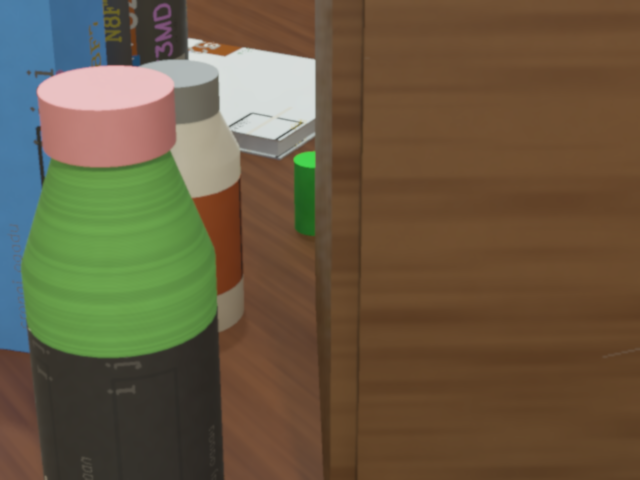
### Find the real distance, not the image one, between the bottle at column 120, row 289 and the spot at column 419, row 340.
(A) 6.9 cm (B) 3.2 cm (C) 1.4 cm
A

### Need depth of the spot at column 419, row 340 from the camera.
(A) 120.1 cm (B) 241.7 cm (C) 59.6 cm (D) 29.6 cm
D

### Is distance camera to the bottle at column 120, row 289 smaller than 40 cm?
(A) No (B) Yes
B

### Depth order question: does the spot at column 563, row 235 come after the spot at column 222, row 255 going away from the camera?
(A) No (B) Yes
A

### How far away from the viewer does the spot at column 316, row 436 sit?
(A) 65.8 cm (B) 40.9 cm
B

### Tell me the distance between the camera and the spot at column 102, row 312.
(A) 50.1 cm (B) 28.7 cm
B

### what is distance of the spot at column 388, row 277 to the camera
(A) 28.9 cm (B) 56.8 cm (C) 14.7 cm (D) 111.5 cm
A

